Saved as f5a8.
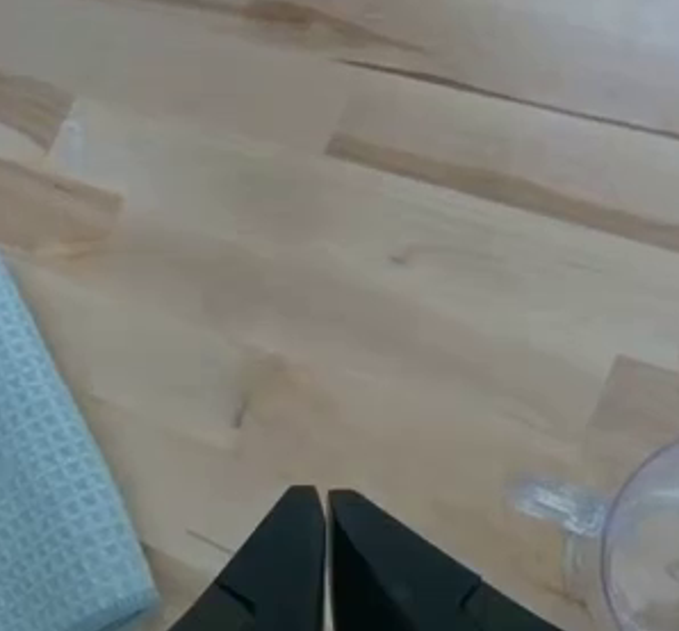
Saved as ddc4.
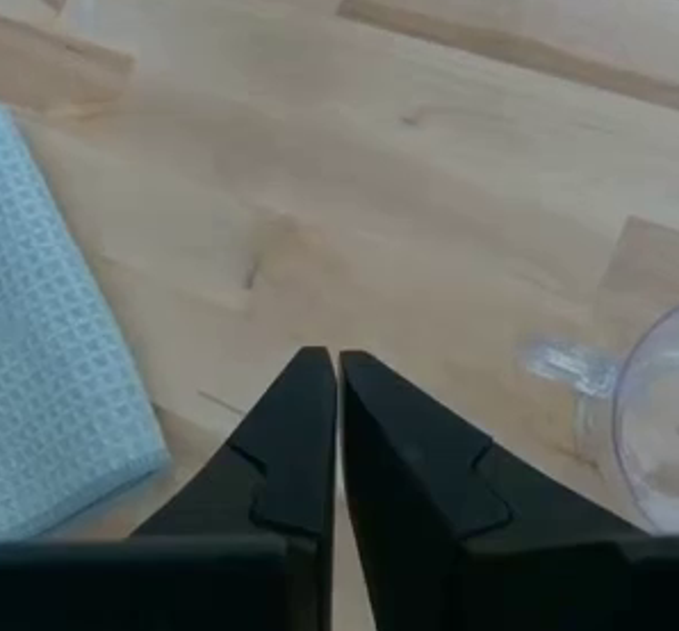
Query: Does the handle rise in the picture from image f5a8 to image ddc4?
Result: yes
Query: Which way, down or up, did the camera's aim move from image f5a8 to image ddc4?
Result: down
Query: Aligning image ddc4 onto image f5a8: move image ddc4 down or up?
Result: down
